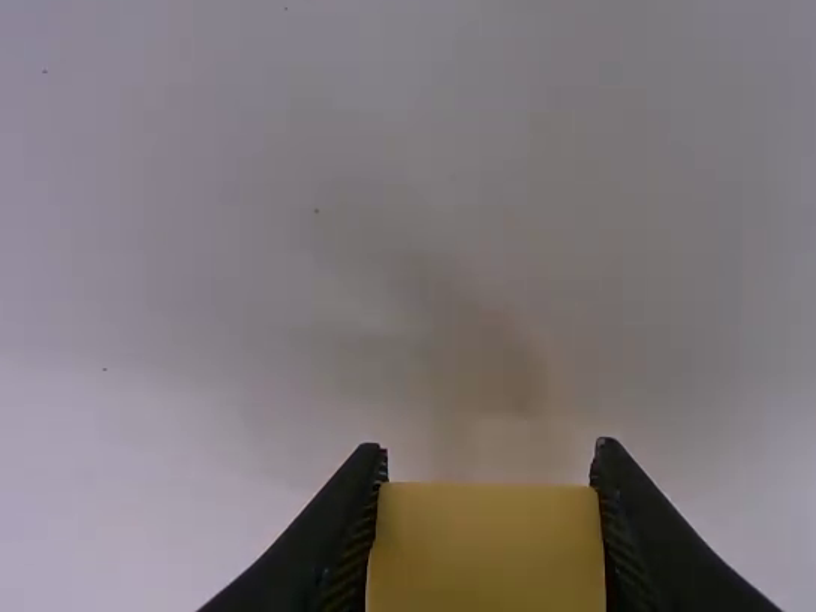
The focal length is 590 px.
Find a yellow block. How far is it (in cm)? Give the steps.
Position in the image: (464, 548)
Opposite edges: (373, 547), (601, 547)
Span in the image = 601 - 373 = 228 px
Real span: about 3.1 cm
Depth = focal length * real span / span in the image = 590 * 3.1 / 228 = 8.0 cm
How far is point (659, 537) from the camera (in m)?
0.063
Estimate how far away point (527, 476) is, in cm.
12.1
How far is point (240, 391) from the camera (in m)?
0.115
